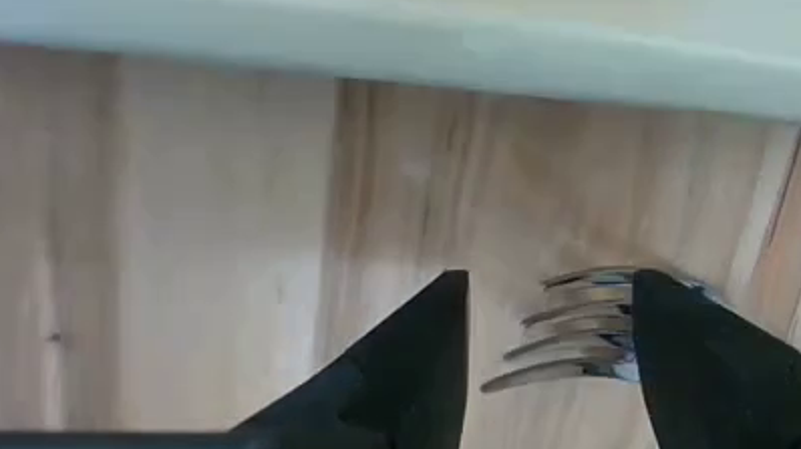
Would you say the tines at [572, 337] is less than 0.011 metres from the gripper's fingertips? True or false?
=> False.
